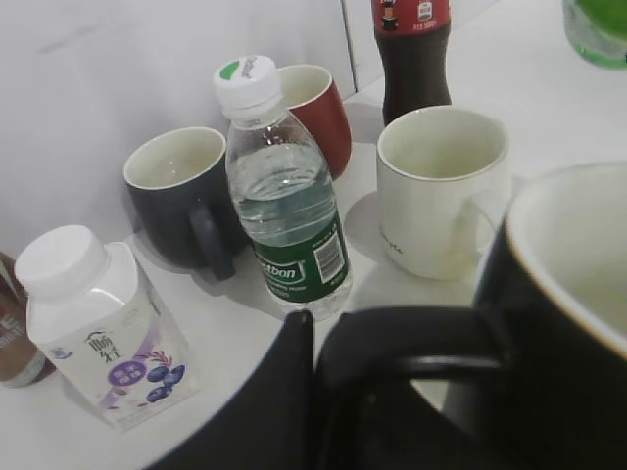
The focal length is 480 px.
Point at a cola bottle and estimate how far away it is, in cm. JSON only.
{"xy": [412, 28], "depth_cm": 37.4}
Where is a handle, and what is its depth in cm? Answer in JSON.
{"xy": [208, 234], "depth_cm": 32.3}
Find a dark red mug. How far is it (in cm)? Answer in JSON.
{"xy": [310, 90], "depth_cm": 44.0}
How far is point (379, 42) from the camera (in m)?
0.397
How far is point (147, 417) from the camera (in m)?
0.297
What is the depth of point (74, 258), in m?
0.237
